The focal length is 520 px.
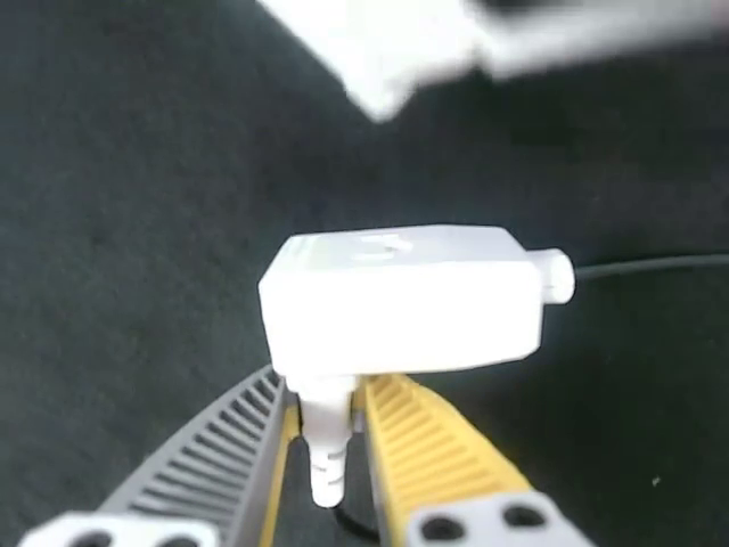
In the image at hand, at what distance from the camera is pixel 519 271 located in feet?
0.300

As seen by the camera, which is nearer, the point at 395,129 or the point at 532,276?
the point at 532,276

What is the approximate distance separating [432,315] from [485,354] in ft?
0.043

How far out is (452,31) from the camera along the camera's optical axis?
151 mm

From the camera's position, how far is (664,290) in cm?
15.2

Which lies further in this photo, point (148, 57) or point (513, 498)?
point (148, 57)

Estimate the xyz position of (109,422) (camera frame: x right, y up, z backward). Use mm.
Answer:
(-79, -51, -170)

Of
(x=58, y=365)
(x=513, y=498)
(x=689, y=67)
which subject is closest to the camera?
(x=513, y=498)

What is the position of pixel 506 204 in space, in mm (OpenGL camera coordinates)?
(46, 18, -154)

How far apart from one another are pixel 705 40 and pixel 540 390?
0.110m

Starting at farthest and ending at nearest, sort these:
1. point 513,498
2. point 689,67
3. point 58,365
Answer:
point 58,365 → point 689,67 → point 513,498

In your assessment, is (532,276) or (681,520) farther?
(681,520)

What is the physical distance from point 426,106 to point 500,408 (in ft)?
0.309

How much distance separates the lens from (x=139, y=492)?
7.9 centimetres

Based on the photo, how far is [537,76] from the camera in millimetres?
150

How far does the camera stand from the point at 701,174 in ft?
0.487

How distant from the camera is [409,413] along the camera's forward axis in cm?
10.2

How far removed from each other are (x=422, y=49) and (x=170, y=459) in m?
0.127

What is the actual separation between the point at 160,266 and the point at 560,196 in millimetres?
125

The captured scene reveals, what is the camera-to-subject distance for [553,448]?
0.159 m

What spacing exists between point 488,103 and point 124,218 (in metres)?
0.117

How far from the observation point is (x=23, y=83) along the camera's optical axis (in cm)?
16.2

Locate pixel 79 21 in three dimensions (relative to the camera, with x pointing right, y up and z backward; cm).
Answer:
(-8.4, 7.5, -16.0)
